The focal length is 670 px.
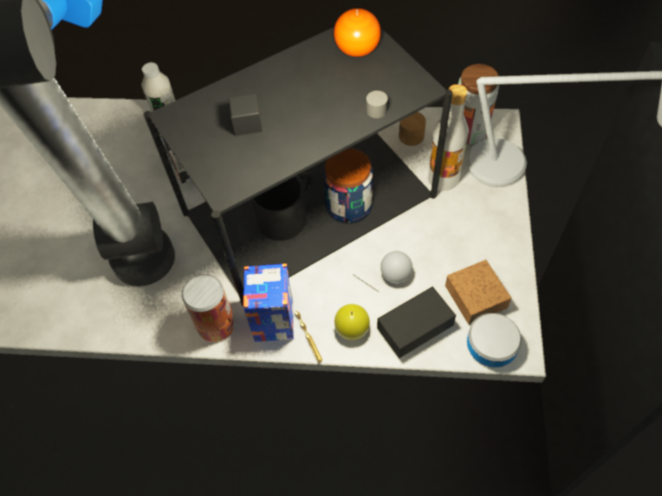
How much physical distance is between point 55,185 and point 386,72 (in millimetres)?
698

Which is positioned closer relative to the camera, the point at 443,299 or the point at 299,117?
the point at 299,117

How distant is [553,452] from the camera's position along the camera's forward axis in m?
1.77

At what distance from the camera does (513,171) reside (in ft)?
4.19

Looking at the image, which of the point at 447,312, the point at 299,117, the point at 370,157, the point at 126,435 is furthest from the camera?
the point at 126,435

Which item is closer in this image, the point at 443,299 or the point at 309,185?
the point at 443,299

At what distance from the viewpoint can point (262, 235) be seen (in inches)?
48.61

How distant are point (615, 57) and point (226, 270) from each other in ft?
6.81

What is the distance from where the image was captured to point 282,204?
126.5 centimetres

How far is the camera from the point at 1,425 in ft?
6.32

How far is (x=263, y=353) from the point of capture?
1117 mm

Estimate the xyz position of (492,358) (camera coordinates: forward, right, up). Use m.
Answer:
(1.061, 0.256, -0.176)

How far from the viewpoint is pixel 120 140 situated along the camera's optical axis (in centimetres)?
138.2

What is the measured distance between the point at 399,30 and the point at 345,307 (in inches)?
76.45

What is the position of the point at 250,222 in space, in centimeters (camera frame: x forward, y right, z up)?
(125.1, -14.9, 4.7)

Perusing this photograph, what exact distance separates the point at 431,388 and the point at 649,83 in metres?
1.04

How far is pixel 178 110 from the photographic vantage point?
3.441 feet
